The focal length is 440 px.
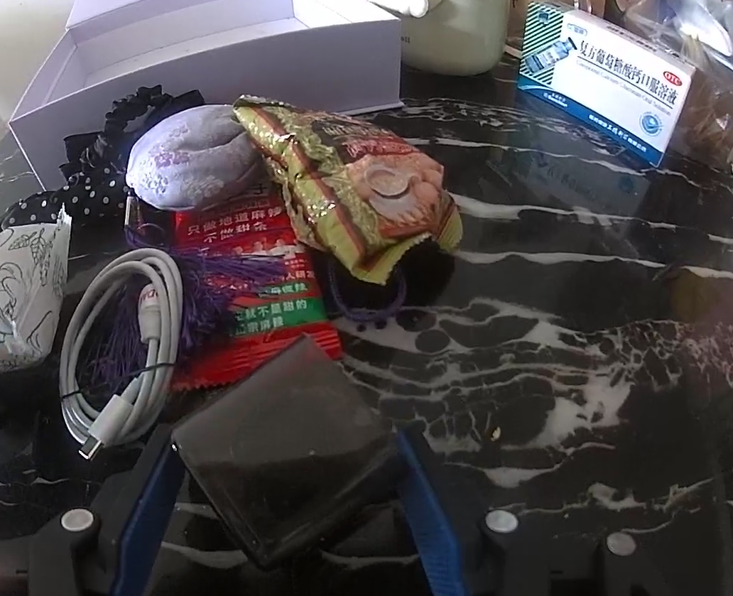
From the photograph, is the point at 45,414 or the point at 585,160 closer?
the point at 45,414

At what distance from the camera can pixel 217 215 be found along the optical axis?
17.7 cm

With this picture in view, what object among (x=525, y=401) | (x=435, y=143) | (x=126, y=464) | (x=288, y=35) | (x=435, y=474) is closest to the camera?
(x=435, y=474)

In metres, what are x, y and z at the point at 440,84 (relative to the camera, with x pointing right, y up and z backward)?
(0.059, 0.153, -0.286)

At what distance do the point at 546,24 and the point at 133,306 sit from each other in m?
0.304

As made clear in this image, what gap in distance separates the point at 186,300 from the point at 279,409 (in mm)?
66

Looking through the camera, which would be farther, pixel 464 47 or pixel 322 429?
pixel 464 47

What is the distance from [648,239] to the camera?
0.651 ft

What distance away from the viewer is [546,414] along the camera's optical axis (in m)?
0.141

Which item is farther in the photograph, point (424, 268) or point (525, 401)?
point (424, 268)

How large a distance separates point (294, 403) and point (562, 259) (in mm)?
144

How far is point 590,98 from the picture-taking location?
9.93 inches

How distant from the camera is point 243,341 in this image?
14.5 cm

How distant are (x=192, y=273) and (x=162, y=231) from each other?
3.7 cm

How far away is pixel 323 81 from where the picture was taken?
0.744 ft

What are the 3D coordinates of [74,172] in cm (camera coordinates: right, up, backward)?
(-15.3, 7.1, -18.9)

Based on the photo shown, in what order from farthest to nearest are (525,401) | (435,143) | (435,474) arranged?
1. (435,143)
2. (525,401)
3. (435,474)

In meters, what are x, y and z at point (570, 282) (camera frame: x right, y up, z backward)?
(0.090, 0.008, -0.177)

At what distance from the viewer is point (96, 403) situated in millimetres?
133

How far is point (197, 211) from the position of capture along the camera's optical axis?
178 mm

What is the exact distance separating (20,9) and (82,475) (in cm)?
84.8

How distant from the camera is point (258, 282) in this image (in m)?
0.156

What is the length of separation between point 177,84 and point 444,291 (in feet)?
0.550
